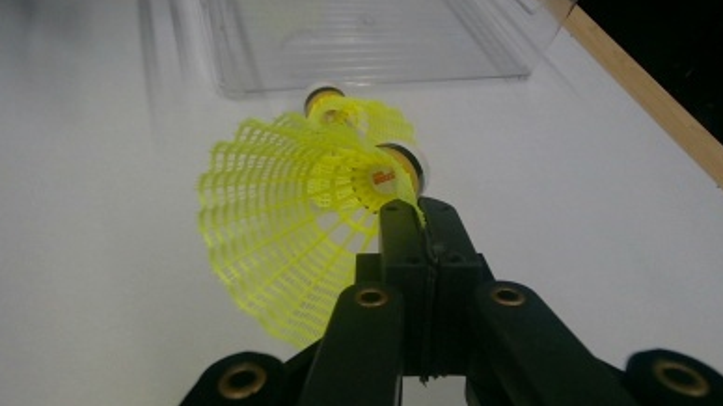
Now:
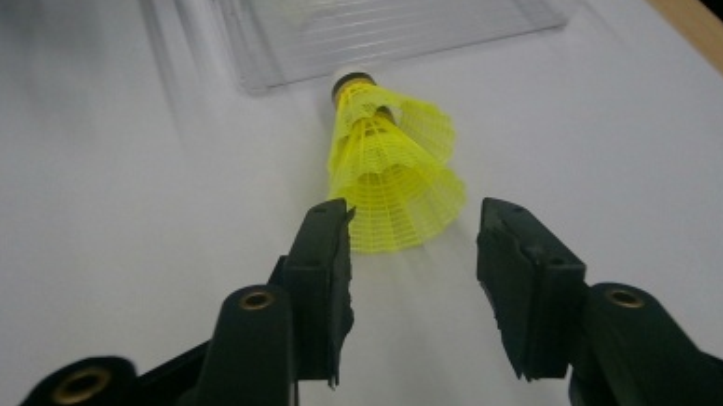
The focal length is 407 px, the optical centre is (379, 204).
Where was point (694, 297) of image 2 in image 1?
[631, 322]
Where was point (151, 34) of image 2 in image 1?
[144, 34]
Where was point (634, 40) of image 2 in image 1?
[589, 95]
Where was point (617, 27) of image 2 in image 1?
[575, 82]
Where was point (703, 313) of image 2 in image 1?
[639, 339]
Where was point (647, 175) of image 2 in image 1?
[594, 209]
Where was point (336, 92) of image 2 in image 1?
[309, 102]
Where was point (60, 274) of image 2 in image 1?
[4, 231]
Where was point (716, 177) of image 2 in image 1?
[657, 219]
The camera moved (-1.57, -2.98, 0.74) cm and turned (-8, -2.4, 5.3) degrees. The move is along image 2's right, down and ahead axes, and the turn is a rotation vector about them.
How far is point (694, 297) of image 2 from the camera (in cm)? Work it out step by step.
In image 1: (631, 322)
Lens distortion: small
Without the rotation = (631, 322) rotated by (8, 2.4, -5.3) degrees = (655, 241)
Shift in y = 241 - 297 = -56 px
Pixels from centre = 241 - 204 = 37 px
Depth = (focal length * move down - pixels from centre * move ahead) / shift = (407 * (-2.98) - 37 * 0.74) / (-56) = (-1212.86 - 27.38) / (-56) = -1240.24 / (-56) = 22.1 cm
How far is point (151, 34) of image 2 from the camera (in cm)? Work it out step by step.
In image 1: (144, 34)
Lens distortion: small
Without the rotation = (144, 34) rotated by (8, 2.4, -5.3) degrees = (134, -9)
Shift in y = -9 - 34 = -43 px
Pixels from centre = -9 - 204 = -213 px
Depth = (focal length * move down - pixels from centre * move ahead) / shift = (407 * (-2.98) - (-213) * 0.74) / (-43) = (-1212.86 - (-157.62)) / (-43) = -1055.24 / (-43) = 24.5 cm
